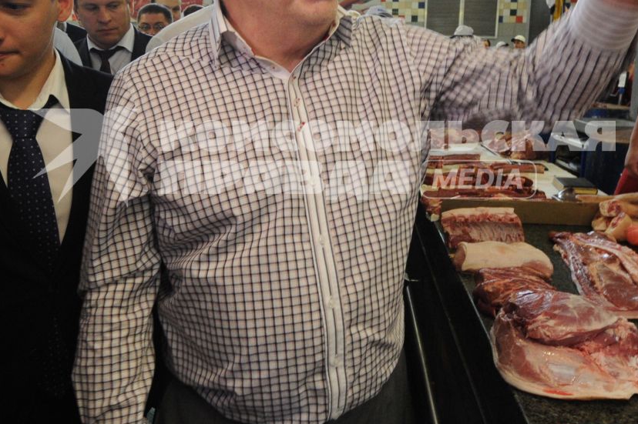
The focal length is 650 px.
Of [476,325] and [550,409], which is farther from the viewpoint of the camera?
[476,325]

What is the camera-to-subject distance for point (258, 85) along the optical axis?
1522 mm

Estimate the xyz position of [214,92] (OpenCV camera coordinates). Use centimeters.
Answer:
(-24, -28, 151)

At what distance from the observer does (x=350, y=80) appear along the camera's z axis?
62.3 inches

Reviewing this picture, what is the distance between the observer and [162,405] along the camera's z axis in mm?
1774

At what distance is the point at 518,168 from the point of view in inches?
153

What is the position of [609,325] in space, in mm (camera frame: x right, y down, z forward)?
(803, 307, 1844)

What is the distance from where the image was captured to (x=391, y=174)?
1575 millimetres

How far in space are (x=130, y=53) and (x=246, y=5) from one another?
9.81 feet

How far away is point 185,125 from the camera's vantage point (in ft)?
4.84

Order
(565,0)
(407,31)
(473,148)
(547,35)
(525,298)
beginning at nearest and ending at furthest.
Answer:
(547,35) < (407,31) < (525,298) < (473,148) < (565,0)

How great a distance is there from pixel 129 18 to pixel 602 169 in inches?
184

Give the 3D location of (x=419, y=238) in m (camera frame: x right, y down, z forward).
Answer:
(0.55, 0.13, 3.64)

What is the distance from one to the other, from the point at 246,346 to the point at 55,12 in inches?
41.0

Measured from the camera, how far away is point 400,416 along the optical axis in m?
1.85

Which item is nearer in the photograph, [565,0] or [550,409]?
[550,409]

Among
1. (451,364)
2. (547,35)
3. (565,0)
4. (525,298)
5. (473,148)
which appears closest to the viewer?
(547,35)

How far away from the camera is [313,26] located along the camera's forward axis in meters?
1.48

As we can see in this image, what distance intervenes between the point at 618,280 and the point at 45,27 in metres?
1.95

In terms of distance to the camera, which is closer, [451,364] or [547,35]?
[547,35]

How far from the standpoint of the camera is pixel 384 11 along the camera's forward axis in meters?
5.55

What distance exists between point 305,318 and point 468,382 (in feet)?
3.13

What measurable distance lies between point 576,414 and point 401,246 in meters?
0.57
